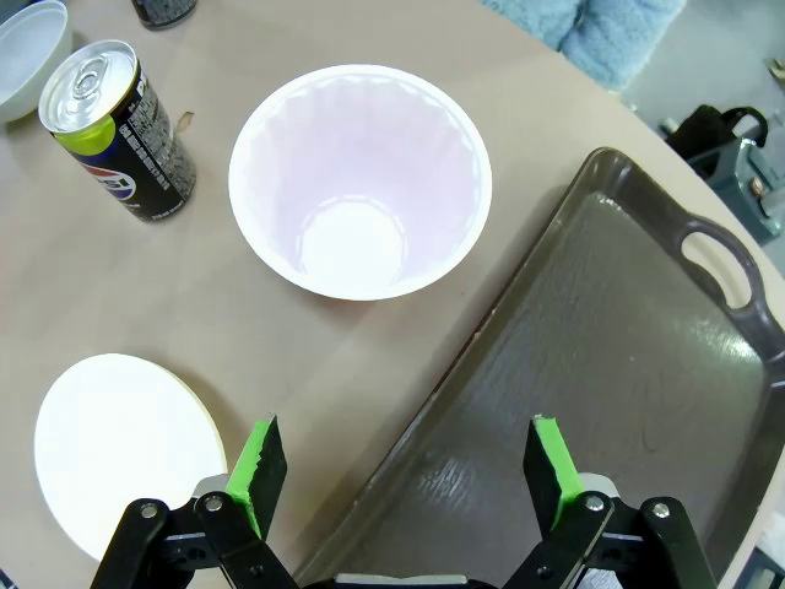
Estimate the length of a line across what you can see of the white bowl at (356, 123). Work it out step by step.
Real size ≈ 9.7 cm
Opposite edges: (229, 182), (491, 182)
Size in pixels = 491 − 229 = 262 px
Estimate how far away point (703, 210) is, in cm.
30.2
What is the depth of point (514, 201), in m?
0.278
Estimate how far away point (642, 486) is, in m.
0.256
